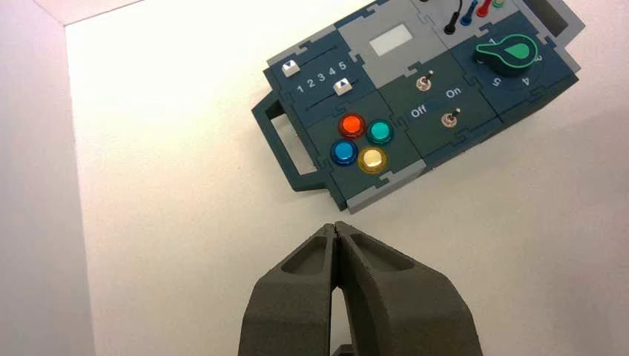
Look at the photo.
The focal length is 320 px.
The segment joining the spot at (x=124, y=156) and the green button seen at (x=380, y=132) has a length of forty centimetres.
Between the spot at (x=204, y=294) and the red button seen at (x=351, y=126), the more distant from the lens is the spot at (x=204, y=294).
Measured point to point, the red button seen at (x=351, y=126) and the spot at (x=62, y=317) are forty-five centimetres apart.
